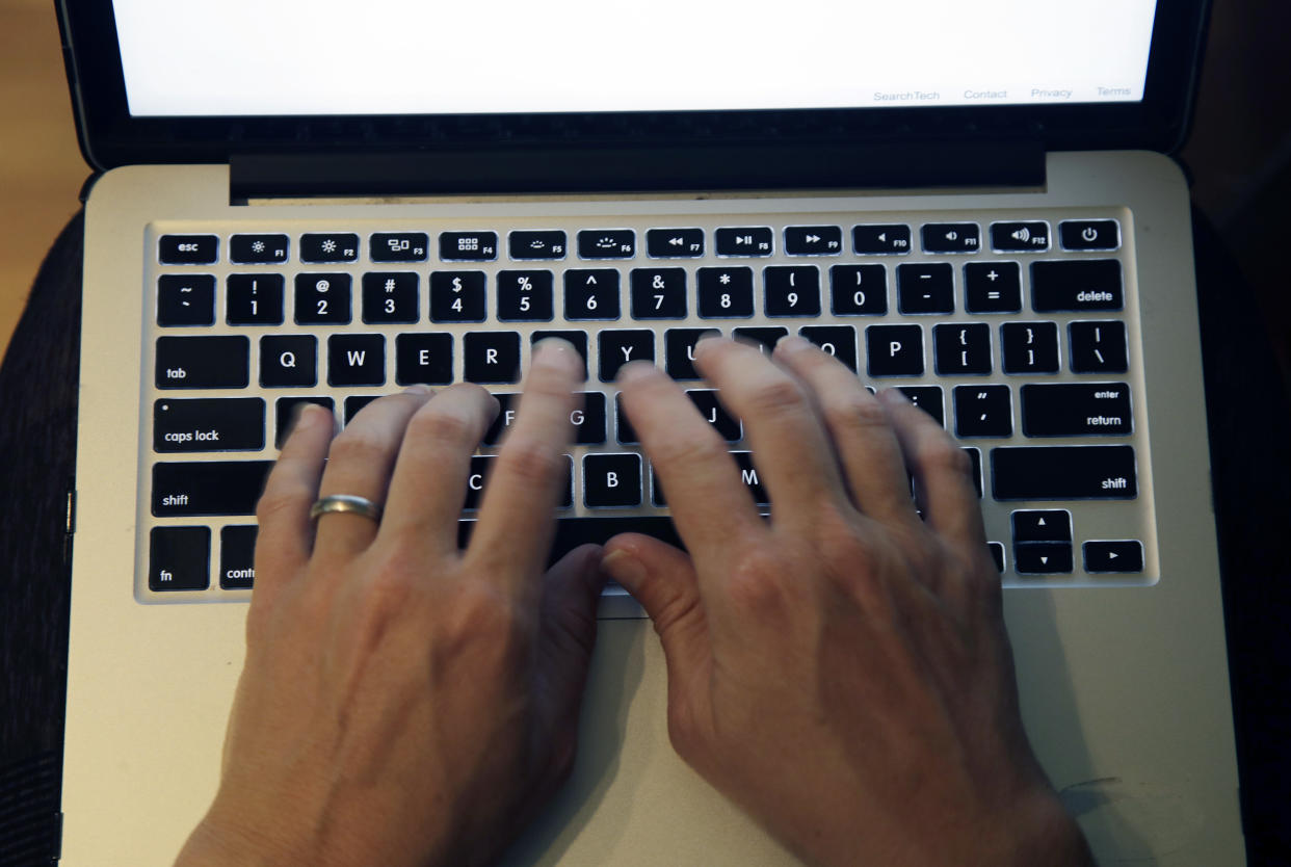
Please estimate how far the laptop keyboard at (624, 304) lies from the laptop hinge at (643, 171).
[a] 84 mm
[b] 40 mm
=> [b] 40 mm
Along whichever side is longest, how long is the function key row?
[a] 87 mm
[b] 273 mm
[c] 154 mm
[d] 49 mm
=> [b] 273 mm
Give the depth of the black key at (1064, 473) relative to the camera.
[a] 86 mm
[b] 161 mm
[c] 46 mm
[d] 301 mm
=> [d] 301 mm
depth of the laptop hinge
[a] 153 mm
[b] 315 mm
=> [b] 315 mm
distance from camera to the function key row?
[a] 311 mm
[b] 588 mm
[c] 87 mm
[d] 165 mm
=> [a] 311 mm
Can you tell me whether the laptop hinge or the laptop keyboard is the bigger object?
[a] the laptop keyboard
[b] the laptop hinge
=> [a] the laptop keyboard
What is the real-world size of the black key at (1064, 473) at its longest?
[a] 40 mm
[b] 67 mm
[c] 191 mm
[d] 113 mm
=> [a] 40 mm
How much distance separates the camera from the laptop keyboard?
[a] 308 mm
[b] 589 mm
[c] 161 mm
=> [a] 308 mm
